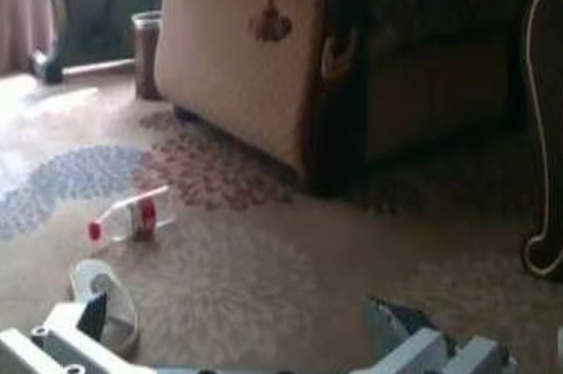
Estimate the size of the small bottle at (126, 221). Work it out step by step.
Physical size ≈ 20.7 cm
Edges: (90, 234), (172, 207)
Size in pixels = √((172 - 90)² + (234 - 207)²) = 86 px
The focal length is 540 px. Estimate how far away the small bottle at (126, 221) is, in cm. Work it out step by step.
Distance = focal length × physical size / size in pixels = 540 × 20.7 / 86 = 130.0 cm
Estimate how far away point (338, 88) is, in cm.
129.9
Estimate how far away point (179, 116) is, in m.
1.981
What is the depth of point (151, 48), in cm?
216.2
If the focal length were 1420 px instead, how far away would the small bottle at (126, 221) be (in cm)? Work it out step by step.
Distance = focal length × physical size / size in pixels = 1420 × 20.7 / 86 = 341.8 cm
